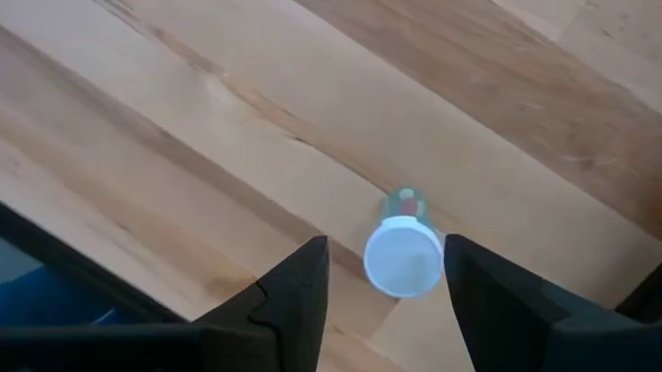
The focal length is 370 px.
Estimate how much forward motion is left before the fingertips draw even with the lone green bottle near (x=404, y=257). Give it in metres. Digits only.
0.008
